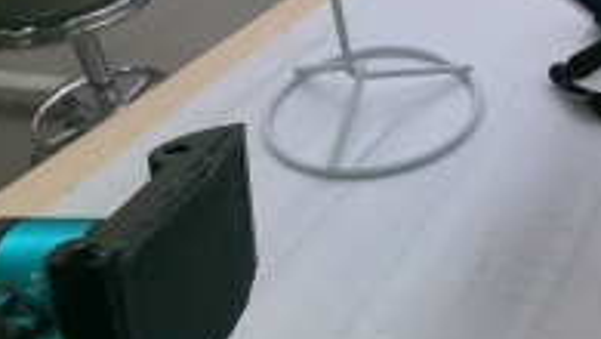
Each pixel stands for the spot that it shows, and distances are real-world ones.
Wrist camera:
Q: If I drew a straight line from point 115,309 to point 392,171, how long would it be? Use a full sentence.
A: The distance from point 115,309 to point 392,171 is 11.8 in.
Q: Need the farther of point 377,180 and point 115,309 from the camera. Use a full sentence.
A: Measured from the camera, the farther of point 377,180 and point 115,309 is point 377,180.
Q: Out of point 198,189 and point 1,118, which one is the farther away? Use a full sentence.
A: Of point 198,189 and point 1,118, the one farther from the camera is point 1,118.
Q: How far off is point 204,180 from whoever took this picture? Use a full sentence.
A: The picture puts point 204,180 at a depth of 3.4 in.
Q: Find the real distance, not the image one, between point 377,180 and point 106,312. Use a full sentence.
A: The segment joining point 377,180 and point 106,312 has a length of 11.7 in.
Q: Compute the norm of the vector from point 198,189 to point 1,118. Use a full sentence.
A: distance from point 198,189 to point 1,118 is roughly 76.2 in
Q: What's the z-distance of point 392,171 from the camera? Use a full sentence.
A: Point 392,171 has a depth from the camera of 14.2 in.
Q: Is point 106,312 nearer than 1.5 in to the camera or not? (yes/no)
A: no
